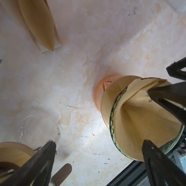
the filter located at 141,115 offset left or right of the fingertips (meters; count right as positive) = 0.072
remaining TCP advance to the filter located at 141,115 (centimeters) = 7.0
